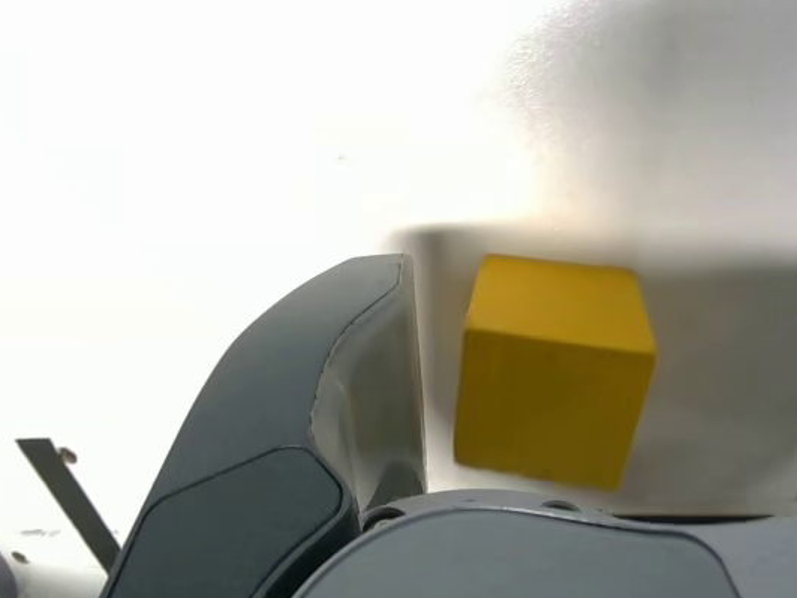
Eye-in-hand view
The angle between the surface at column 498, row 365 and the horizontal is 9°.
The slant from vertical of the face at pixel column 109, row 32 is 90°.
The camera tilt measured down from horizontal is 59°.
